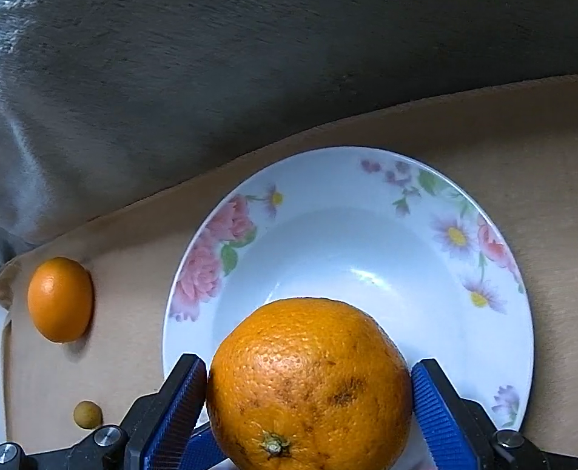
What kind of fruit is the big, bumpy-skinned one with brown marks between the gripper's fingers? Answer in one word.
Orange
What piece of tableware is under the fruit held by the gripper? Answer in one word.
Plate
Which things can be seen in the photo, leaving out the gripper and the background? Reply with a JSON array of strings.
["large orange", "smaller orange", "small tan-green round fruit", "white plate with flower pattern"]
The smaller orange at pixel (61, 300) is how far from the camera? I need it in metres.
0.27 m.
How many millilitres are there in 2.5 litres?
There are 2500 millilitres in 2.5 litres.
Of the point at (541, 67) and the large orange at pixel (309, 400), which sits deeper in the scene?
The point at (541, 67).
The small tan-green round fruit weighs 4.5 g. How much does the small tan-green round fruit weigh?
The small tan-green round fruit weighs 4.5 g.
